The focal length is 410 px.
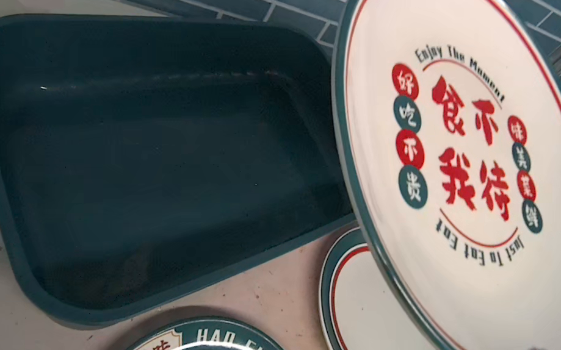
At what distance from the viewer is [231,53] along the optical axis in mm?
494

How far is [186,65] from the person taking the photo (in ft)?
1.56

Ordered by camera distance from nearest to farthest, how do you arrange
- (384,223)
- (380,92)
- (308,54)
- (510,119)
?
(384,223), (380,92), (510,119), (308,54)

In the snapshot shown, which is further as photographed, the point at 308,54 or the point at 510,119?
the point at 308,54

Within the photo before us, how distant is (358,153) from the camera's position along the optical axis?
0.14m

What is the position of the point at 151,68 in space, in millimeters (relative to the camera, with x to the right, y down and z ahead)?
(-133, -107, 454)

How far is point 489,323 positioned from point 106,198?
12.57 inches

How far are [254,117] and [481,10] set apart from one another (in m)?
0.32

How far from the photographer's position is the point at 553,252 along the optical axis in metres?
0.20

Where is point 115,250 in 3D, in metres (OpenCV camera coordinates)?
(-0.130, 0.055, 0.365)

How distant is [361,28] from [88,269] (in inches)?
11.39

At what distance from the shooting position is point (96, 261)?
1.173 ft

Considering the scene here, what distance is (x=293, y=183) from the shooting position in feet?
1.56

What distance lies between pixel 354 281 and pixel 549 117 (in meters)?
0.27

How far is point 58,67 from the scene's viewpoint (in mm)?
400

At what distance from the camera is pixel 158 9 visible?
0.56m

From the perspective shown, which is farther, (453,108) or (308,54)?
(308,54)
